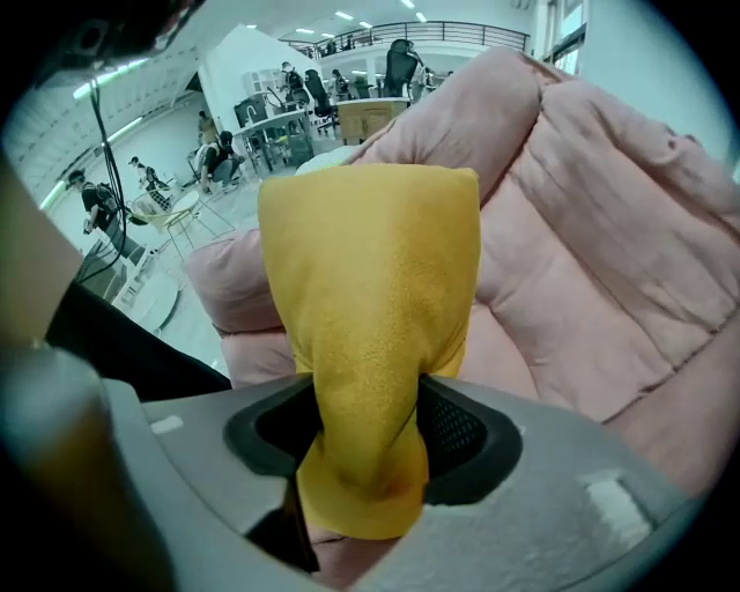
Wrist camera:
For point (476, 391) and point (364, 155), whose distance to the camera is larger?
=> point (364, 155)
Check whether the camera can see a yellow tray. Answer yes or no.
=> no
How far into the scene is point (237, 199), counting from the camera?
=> 1.777 m
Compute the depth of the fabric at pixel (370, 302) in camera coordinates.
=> 0.073 m
